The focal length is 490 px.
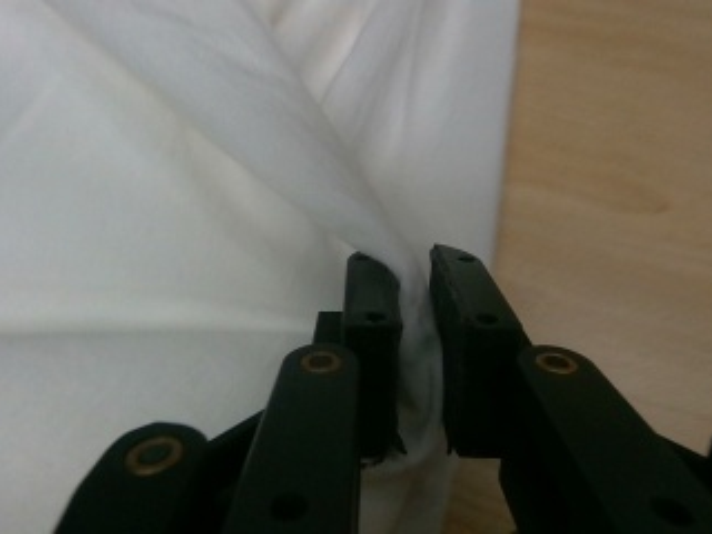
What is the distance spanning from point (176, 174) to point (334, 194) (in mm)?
53

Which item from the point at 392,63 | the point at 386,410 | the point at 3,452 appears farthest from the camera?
the point at 392,63

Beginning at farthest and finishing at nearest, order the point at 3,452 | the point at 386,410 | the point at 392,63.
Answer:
the point at 392,63, the point at 3,452, the point at 386,410

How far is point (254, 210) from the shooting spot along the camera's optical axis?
142mm

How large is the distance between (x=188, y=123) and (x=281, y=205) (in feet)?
0.15

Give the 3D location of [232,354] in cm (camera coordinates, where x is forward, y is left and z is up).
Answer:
(12.7, 3.2, -2.3)

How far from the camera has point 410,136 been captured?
157 mm

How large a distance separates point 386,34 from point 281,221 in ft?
0.27

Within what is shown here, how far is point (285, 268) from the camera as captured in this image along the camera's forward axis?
13.6cm

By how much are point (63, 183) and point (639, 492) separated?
168 mm

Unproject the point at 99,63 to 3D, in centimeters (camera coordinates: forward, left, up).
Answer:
(16.5, 8.8, 7.0)

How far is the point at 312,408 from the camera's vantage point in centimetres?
6.2

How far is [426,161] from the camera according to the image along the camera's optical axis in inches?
6.02

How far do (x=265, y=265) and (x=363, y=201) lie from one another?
3.3 cm

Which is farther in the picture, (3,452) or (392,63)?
(392,63)

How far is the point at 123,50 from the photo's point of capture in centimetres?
16.4

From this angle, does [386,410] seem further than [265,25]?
No

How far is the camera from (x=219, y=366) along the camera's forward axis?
12.6 cm

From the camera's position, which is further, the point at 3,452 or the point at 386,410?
the point at 3,452

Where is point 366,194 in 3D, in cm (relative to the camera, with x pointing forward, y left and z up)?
(13.1, -0.3, 2.0)

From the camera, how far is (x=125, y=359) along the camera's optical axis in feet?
0.42

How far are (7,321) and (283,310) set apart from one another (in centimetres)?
7.5

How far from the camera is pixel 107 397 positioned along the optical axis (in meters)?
0.12
